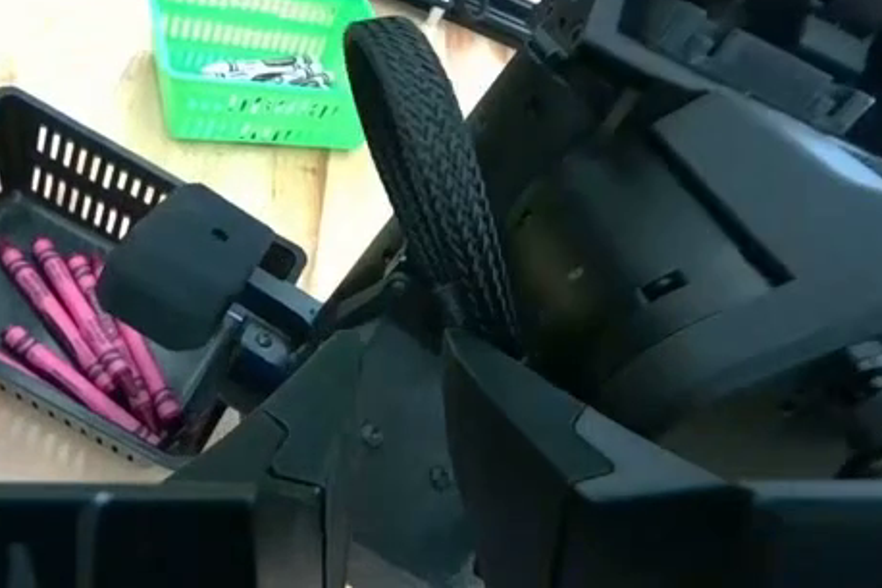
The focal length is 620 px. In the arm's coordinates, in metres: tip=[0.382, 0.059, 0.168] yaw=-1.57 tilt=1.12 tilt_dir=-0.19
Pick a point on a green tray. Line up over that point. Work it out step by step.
Green tray: at (230, 16)
Going straight down, the gripper lands at: (207, 585)
Offset right in the image ≈ -0.046 m, after correcting for the viewing angle (in raw pixels, the point is right of the landing spot)
Offset up in the image ≈ 0.335 m
Image right, in the arm's axes = (cos(yaw), sin(yaw)) = (cos(-1.57), sin(-1.57)) = (0.001, -1.000)
Image up, in the arm's axes = (-sin(yaw), cos(yaw)) = (1.000, 0.001)
Move = offset right × image right + offset up × image up = -0.046 × (0.001, -1.000) + 0.335 × (1.000, 0.001) = (0.335, 0.046) m
Target = tip + move = (0.382, 0.059) + (0.335, 0.046) = (0.717, 0.105) m
Length of the move = √(0.335² + 0.046²) = 0.338 m
Lined up before the move (within 0.02 m)? 0.338 ≥ 0.02, so no
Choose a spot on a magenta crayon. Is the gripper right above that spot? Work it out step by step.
Magenta crayon: at (29, 282)
Going straight down, the gripper lands at: (207, 585)
Offset right in the image ≈ -0.098 m
Offset up in the image ≈ 0.109 m
Image right, in the arm's axes = (cos(yaw), sin(yaw)) = (cos(-1.57), sin(-1.57)) = (0.001, -1.000)
Image up, in the arm's axes = (-sin(yaw), cos(yaw)) = (1.000, 0.001)
Move = offset right × image right + offset up × image up = -0.098 × (0.001, -1.000) + 0.109 × (1.000, 0.001) = (0.109, 0.098) m
Target = tip + move = (0.382, 0.059) + (0.109, 0.098) = (0.491, 0.157) m
Length of the move = √(0.109² + 0.098²) = 0.147 m
Lined up (within 0.02 m)? 0.147 ≥ 0.02, so no
